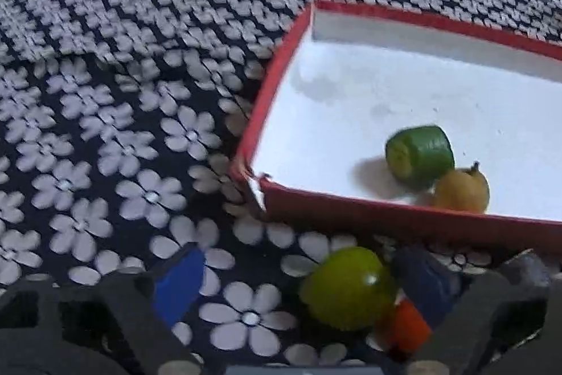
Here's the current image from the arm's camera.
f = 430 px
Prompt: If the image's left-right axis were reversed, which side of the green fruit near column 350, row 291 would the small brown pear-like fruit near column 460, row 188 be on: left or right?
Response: Left

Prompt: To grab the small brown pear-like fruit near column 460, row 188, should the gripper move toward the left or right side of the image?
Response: Right

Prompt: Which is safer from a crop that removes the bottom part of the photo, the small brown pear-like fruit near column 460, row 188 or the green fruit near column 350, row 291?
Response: The small brown pear-like fruit

